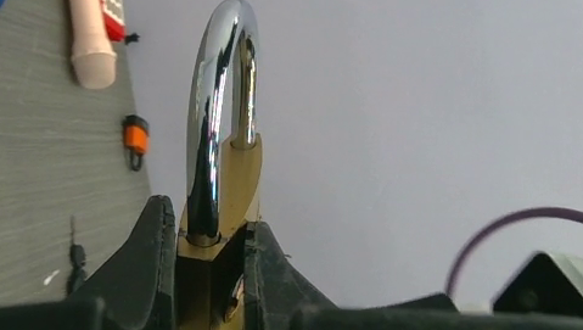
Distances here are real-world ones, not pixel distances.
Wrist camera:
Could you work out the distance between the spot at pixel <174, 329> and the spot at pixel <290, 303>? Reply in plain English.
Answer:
About 2.2 cm apart.
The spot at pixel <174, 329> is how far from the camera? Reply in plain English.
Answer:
Around 7.0 cm.
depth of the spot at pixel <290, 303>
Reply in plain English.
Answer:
8.6 cm, roughly.
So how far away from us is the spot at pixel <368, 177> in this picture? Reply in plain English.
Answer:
About 76.2 cm.
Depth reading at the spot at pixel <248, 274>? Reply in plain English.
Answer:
The spot at pixel <248, 274> sits about 10.0 cm away.
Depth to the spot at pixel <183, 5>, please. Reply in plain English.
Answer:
78.2 cm from the camera.
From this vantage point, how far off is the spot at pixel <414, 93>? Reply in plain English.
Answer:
The depth is 75.3 cm.
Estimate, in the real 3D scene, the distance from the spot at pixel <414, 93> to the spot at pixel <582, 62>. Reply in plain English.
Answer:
That's roughly 21.3 cm.
